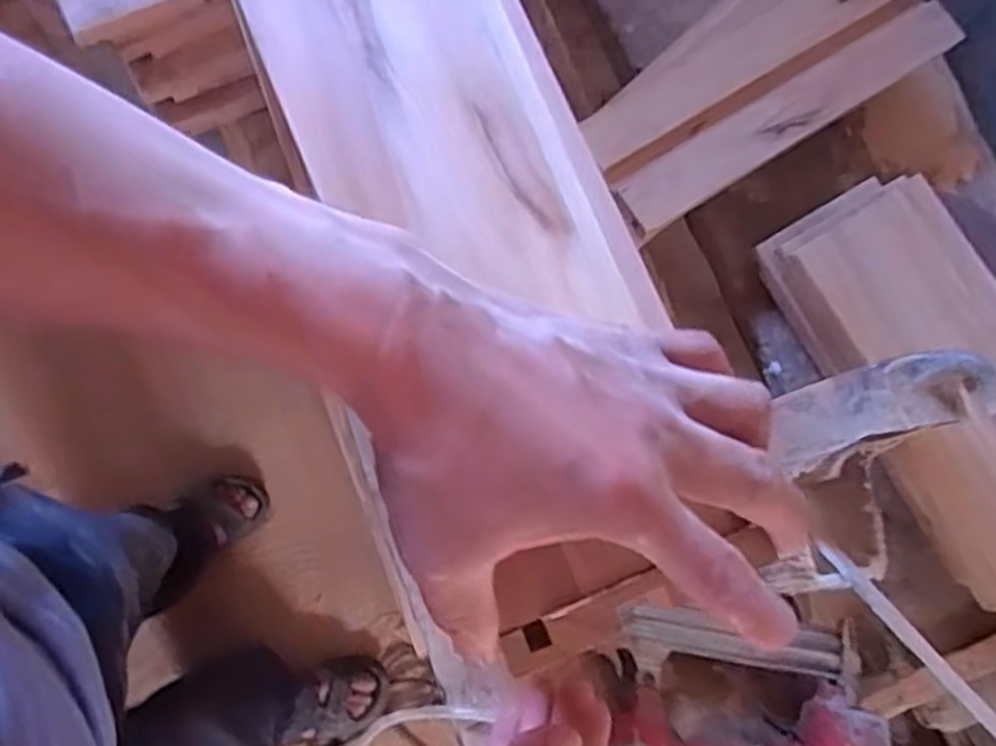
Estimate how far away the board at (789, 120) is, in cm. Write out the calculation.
Edges: (628, 213), (949, 14)
Actual span ≈ 33.2 cm
Apparent span = √((949 - 628)² + (213 - 14)²) = 378 px
Focal length ≈ 790 px
Distance from the camera = focal length × actual span / apparent span = 790 × 33.2 / 378 = 69.4 cm
